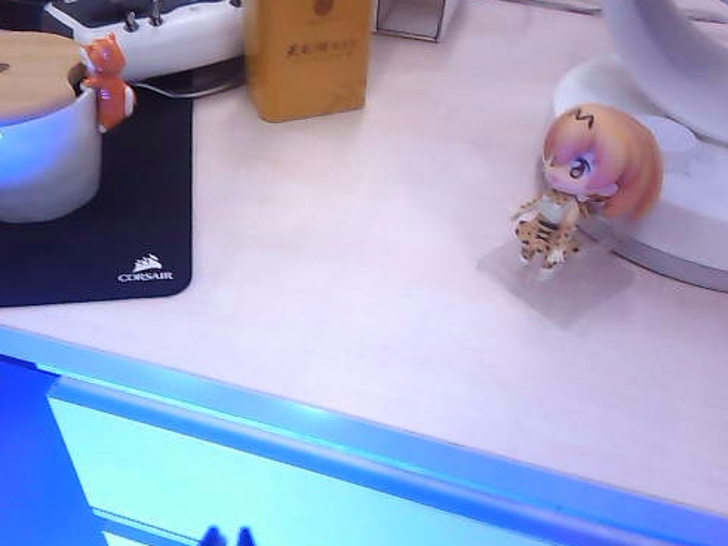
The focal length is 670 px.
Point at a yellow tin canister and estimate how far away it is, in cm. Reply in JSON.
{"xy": [310, 20], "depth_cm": 45.7}
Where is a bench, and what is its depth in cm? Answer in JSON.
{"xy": [369, 293], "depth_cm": 36.9}
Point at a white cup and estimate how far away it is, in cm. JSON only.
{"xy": [8, 131], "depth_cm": 35.0}
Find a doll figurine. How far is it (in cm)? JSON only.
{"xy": [580, 192], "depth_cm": 32.7}
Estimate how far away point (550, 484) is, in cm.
29.5
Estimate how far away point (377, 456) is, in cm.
31.9
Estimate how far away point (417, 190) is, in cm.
43.8
